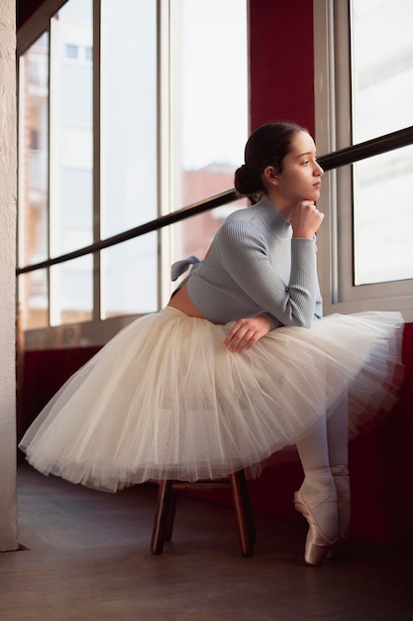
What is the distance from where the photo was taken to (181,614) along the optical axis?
4.66 ft

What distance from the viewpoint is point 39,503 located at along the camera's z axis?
8.96 ft

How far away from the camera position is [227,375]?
1722 mm

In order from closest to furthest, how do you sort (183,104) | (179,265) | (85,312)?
1. (179,265)
2. (183,104)
3. (85,312)

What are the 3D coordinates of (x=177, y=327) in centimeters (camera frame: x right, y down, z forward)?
(-7, 4, 189)

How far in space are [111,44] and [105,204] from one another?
0.80 m

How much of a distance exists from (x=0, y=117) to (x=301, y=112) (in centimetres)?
89

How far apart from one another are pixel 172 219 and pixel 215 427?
3.18 feet

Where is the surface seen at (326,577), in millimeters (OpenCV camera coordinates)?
(246, 547, 1639)

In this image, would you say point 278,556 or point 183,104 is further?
point 183,104

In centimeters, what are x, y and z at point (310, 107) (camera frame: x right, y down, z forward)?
(31, -60, 236)

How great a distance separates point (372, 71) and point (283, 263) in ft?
2.23

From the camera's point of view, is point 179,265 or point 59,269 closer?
point 179,265

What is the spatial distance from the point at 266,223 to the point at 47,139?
3.25 m

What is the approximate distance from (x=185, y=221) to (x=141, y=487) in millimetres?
1133

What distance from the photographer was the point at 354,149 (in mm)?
1815

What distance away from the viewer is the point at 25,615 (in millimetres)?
1423

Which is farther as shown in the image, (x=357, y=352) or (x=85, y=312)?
(x=85, y=312)

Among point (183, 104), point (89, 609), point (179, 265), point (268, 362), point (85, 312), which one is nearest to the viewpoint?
point (89, 609)

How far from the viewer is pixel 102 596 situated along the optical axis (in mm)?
1538

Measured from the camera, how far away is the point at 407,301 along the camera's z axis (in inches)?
78.8

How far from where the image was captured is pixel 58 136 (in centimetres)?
477

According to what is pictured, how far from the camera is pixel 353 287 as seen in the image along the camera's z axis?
2238 millimetres
